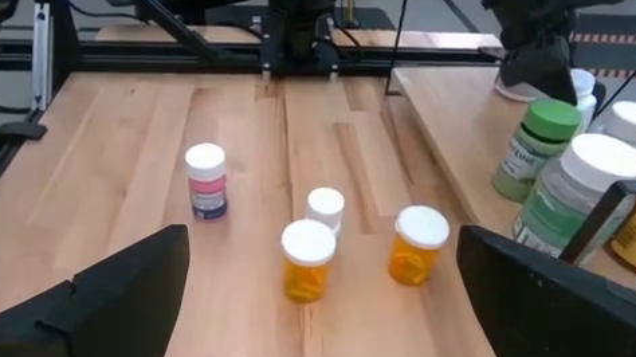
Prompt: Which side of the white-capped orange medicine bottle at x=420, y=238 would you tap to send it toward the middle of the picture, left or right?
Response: Right

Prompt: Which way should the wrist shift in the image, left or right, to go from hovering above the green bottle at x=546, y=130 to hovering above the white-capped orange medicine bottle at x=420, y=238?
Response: Left

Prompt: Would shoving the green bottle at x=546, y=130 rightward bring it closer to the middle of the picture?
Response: No

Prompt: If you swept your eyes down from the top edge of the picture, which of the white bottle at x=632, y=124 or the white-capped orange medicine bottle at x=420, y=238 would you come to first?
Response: The white bottle

